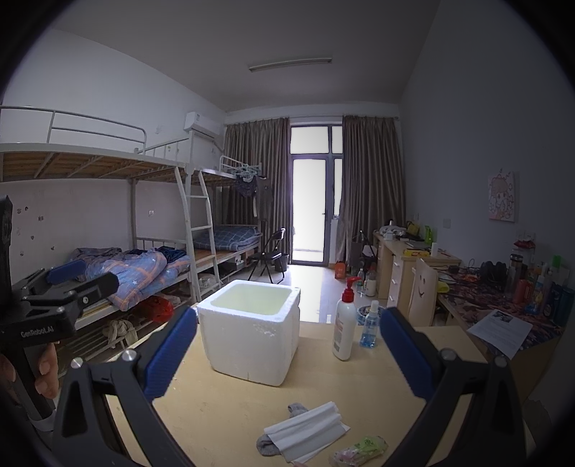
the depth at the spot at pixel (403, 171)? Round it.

3.3 m

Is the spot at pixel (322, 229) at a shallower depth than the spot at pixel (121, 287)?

nope

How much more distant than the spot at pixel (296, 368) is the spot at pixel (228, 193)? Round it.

3.7 m

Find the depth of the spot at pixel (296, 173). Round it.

3.9 m

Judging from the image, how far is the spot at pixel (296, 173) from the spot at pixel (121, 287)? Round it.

3.4 m

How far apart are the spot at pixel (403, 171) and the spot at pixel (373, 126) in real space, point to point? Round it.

0.9 m

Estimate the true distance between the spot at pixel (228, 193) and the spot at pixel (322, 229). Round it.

1.9 m

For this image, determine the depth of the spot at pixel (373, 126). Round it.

3.2 m

